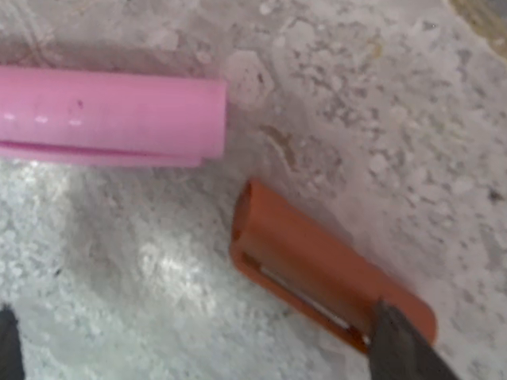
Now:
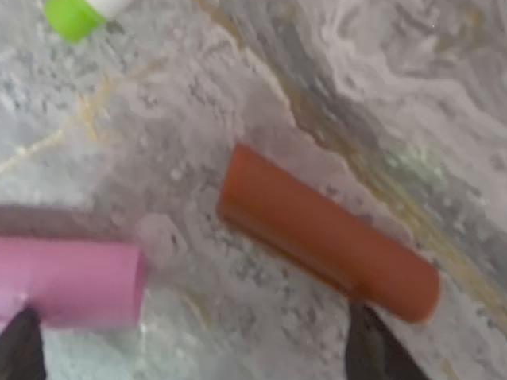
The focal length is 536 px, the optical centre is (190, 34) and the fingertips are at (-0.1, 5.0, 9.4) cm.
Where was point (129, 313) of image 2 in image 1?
[216, 150]
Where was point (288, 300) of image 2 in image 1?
[376, 141]
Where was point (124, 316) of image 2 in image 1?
[211, 153]
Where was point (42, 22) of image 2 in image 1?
out of view
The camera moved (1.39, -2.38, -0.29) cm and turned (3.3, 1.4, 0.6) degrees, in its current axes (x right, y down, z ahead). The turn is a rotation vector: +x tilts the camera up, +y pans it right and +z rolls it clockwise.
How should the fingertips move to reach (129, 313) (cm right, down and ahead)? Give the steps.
Match in image 1: (216, 150)
Lens distortion: small
Corrected for the turn = (216, 150) rotated by (-3.3, -1.4, -0.6) degrees = (205, 182)
Parallax in y = 182 - 313 = -131 px
Pixels from centre = 182 - 34 = 148 px
Depth = (focal length · move down - pixels from centre · move ahead) / parallax = (536 · (-2.38) - 148 · (-0.29)) / (-131) = (-1275.68 - (-42.92)) / (-131) = -1232.76 / (-131) = 9.4 cm
Right of the camera ≈ -1.1 cm
Down from the camera ≈ 4.6 cm
From the fingertips = (right, down, depth) - fingertips = (-1.1, 4.6, 9.4) - (-0.1, 5.0, 9.4) = (-1.0, -0.4, 0.0) cm
Would the fingertips close on that exact spot? yes
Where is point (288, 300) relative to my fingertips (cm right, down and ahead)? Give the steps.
Match in image 1: (376, 141)
Lens distortion: small
Corrected for the turn = (376, 141) rotated by (-3.3, -1.4, -0.6) degrees = (365, 171)
Parallax in y = 171 - 300 = -129 px
Pixels from centre = 171 - 34 = 137 px
Depth = (focal length · move down - pixels from centre · move ahead) / parallax = (536 · (-2.38) - 137 · (-0.29)) / (-129) = (-1275.68 - (-39.73)) / (-129) = -1235.95 / (-129) = 9.6 cm
Right of the camera ≈ 1.7 cm
Down from the camera ≈ 4.5 cm
From the fingertips = (right, down, depth) - fingertips = (1.7, 4.5, 9.6) - (-0.1, 5.0, 9.4) = (1.8, -0.5, 0.2) cm
Would the fingertips close on that exact spot? yes
